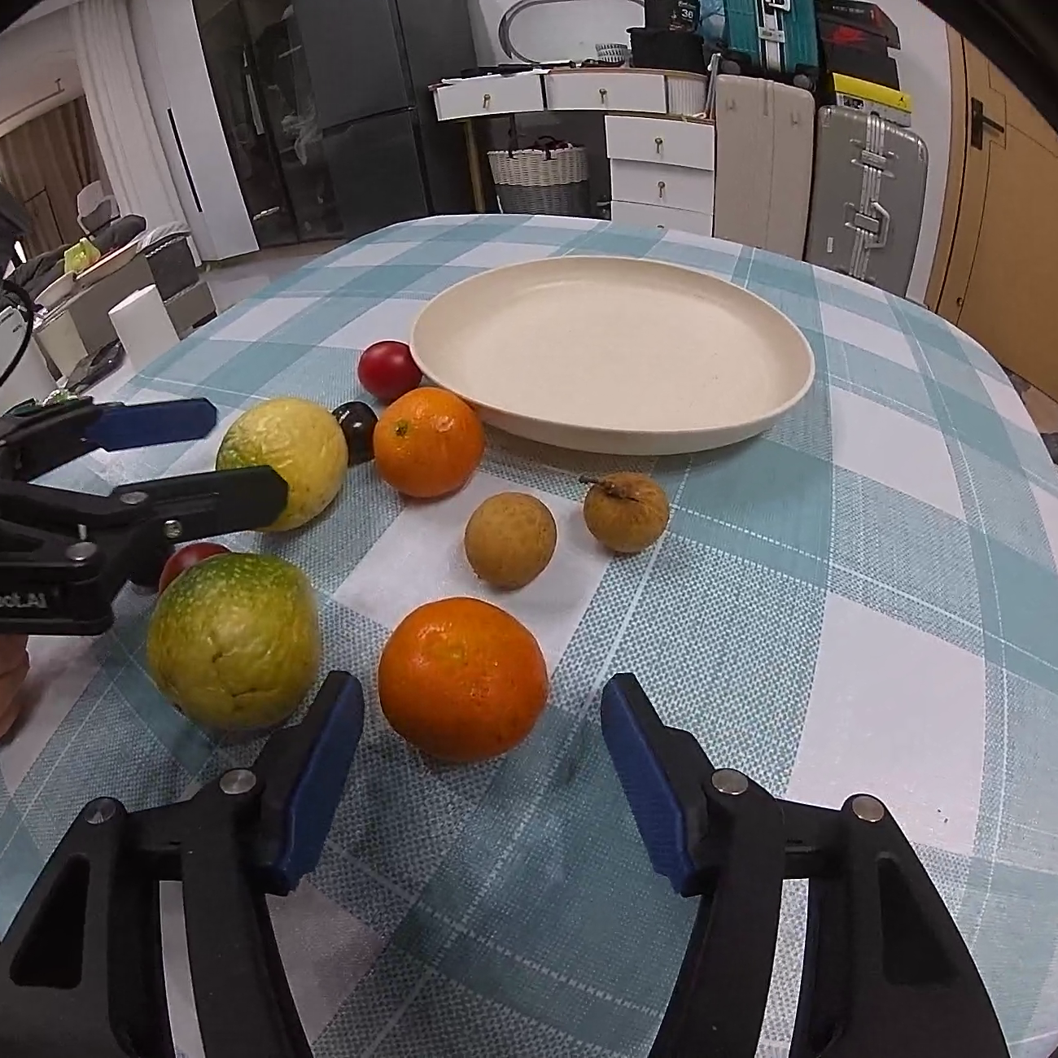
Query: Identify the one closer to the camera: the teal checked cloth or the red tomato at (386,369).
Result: the teal checked cloth
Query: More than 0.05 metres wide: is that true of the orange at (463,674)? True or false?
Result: false
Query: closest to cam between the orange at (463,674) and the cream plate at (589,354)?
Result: the orange
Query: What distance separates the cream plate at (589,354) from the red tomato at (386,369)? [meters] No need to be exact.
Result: approximately 0.10 metres
